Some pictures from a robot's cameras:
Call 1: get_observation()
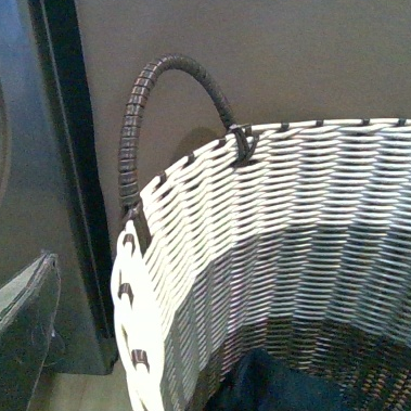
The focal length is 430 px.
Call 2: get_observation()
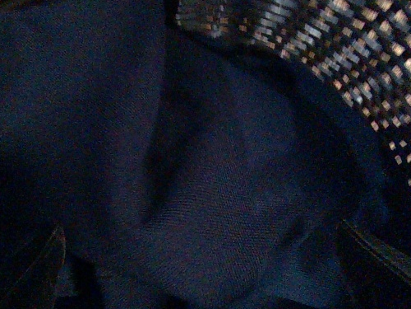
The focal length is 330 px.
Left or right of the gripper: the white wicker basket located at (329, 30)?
right
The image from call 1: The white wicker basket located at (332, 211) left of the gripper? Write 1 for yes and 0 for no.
0
